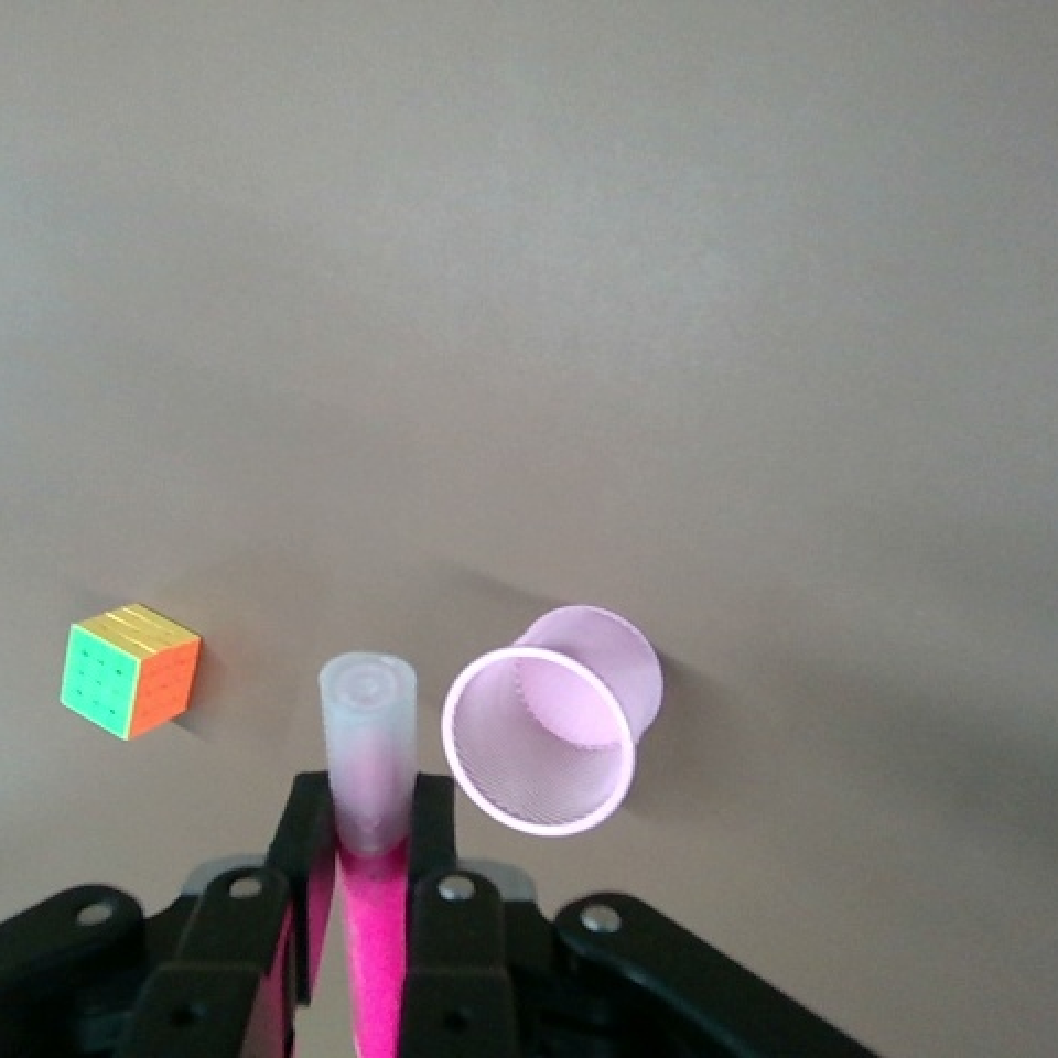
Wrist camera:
(1) Would choosing the colour-puzzle cube at (131, 673) be an error if the request was for whichever of the colour-puzzle cube at (131, 673) and the pale pink cup is further left in the image?
Solution: no
(2) For someone standing behind the camera and looking the same way, is the colour-puzzle cube at (131, 673) to their left or right?
Solution: left
